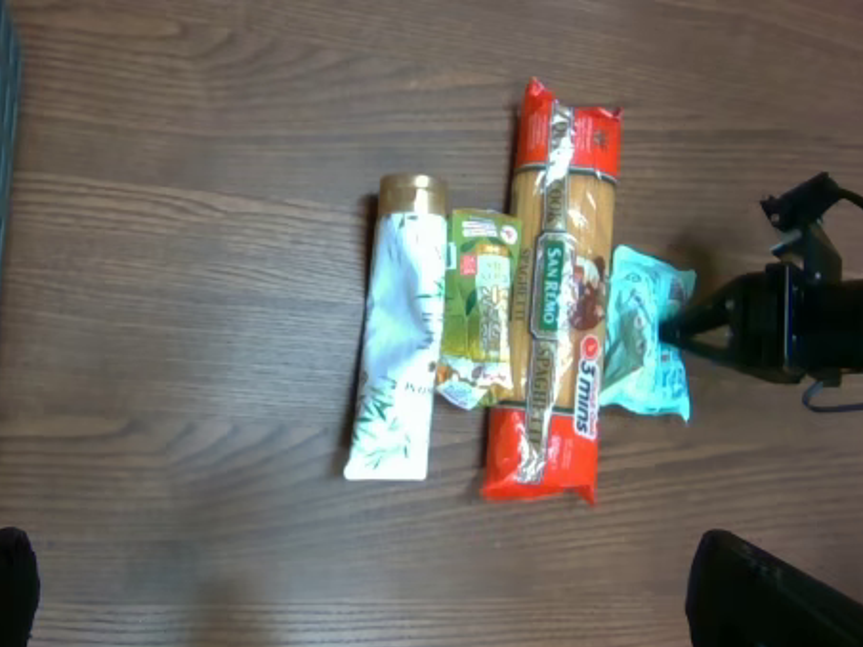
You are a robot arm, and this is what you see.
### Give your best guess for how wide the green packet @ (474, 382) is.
Around 4.3 cm, I'd say.

